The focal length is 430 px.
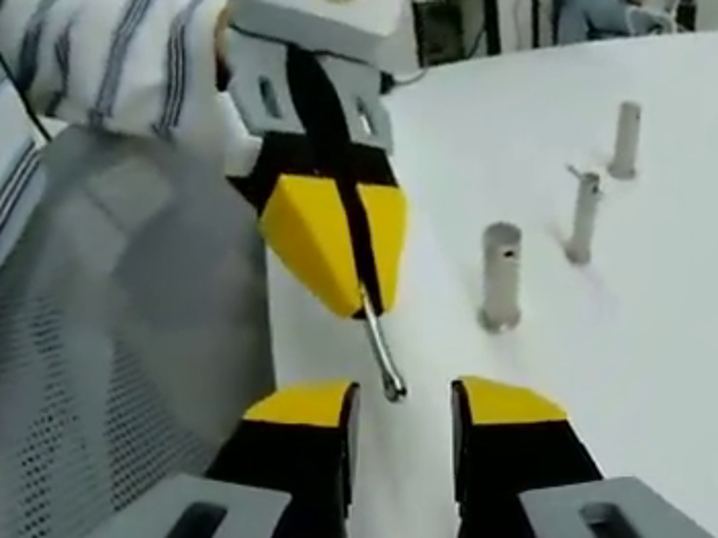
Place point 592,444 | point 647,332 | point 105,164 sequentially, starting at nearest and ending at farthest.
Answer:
point 592,444
point 647,332
point 105,164

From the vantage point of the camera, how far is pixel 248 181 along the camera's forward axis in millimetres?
155

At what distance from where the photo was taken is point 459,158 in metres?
0.384

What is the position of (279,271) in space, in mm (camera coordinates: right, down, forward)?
(-58, 2, 315)

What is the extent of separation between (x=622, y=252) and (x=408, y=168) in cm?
20.6

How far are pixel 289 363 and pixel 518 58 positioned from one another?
1.871 ft

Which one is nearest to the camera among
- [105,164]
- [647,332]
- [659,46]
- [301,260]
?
[301,260]

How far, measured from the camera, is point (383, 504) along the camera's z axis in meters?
0.180

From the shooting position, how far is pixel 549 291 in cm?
25.2

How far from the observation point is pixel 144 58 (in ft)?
0.765

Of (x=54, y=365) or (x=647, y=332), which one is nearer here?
(x=54, y=365)

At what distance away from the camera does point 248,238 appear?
1.128ft

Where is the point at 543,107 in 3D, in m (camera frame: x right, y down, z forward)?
(0.211, -0.180, 0.439)

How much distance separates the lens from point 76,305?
0.184 meters

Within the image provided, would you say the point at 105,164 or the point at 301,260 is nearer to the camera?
the point at 301,260

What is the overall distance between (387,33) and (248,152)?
93mm

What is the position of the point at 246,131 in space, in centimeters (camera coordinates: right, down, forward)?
(-4.0, -4.7, 14.3)

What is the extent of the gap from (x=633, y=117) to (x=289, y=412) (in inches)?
12.93

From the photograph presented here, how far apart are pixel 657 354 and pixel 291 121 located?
22.2cm

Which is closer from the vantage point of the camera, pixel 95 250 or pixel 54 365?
pixel 54 365

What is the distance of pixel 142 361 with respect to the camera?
0.203m

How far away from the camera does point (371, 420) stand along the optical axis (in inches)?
8.47

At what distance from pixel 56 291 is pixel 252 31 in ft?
0.513
